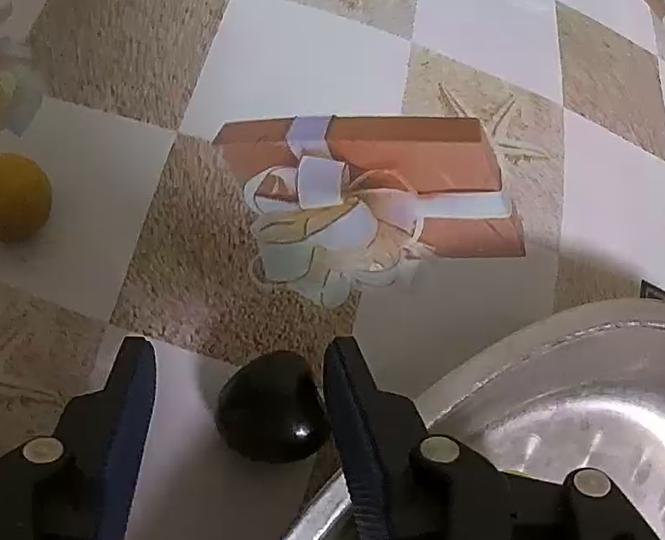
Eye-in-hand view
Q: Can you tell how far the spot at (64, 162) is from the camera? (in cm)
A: 14.2 centimetres
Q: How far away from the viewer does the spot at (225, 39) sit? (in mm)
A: 161 millimetres
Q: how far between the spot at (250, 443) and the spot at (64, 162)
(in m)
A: 0.099 metres
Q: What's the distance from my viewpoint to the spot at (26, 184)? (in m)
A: 0.121 metres
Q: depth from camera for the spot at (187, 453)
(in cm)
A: 13.5 centimetres
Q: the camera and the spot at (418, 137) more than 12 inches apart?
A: No
